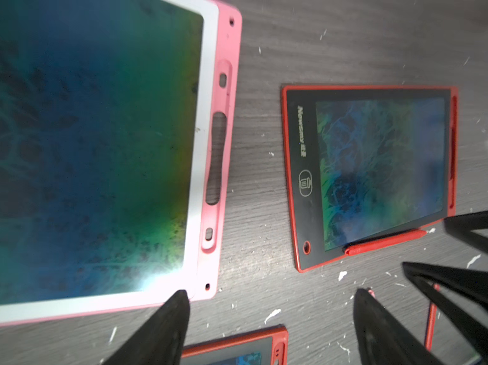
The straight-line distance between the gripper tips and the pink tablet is 11 cm.
